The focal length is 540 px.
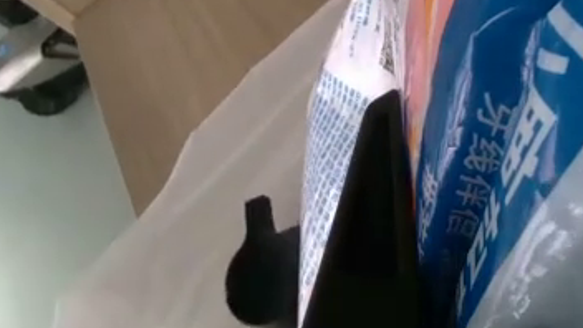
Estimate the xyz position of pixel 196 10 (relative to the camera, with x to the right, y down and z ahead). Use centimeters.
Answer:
(-8.1, -13.3, 47.8)

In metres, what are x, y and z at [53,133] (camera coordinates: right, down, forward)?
(-0.729, -0.097, 1.794)

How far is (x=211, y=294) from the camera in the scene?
11.62 inches

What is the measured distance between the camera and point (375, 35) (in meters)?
0.124

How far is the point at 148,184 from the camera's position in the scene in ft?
1.358

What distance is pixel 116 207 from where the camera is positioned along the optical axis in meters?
1.513

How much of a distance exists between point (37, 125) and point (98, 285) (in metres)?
1.736

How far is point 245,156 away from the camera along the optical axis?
0.312 m

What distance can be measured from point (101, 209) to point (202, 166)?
131.5 cm

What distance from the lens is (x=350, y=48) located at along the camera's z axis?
134mm

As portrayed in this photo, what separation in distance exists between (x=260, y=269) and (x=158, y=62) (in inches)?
12.39

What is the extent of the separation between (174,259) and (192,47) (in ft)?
0.728

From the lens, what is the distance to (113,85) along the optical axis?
1.607 feet

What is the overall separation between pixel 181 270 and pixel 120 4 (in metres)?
0.344

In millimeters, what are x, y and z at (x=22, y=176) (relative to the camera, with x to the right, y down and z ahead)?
(-806, 36, 1766)

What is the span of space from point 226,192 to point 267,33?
16.3cm

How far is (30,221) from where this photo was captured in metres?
1.657

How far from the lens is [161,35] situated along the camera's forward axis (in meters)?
0.488
